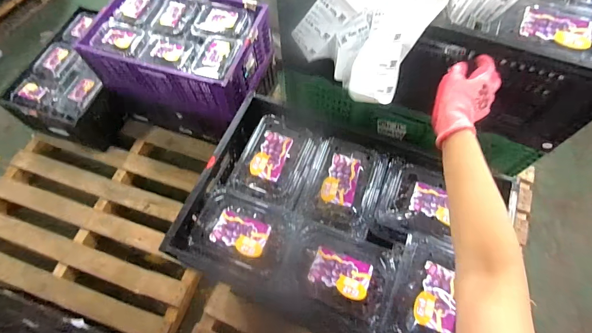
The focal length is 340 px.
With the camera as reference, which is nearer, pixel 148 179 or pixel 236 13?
pixel 236 13

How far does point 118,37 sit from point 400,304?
121.6cm

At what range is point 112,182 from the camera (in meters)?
1.456

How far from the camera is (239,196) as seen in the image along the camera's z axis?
0.717 m

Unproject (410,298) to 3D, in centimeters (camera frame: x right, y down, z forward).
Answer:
(20.6, 23.8, 60.6)

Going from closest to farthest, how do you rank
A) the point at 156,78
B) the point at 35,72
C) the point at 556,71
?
the point at 556,71
the point at 156,78
the point at 35,72

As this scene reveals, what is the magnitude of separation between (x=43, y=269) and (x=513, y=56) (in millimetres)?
1601

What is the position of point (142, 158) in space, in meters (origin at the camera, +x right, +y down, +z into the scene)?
(-0.698, -0.036, 1.527)

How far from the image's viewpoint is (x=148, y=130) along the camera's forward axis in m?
1.535

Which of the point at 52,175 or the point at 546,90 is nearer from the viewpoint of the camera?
the point at 546,90

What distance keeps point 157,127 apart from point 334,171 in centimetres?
111.1

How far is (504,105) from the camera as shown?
2.086ft

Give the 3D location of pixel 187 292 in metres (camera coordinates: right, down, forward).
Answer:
(-0.406, 0.470, 1.255)

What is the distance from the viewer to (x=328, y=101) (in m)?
0.876

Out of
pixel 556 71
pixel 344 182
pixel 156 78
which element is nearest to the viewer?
pixel 556 71

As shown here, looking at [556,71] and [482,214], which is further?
[556,71]

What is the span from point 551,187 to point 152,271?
1687 mm

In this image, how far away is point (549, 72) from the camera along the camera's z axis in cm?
54.4

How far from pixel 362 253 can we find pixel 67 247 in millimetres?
1224

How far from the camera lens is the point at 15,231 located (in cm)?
133.0

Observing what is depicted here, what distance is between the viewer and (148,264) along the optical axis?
1283 millimetres

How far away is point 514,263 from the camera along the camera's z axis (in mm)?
312

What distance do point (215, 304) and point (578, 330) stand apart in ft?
4.164
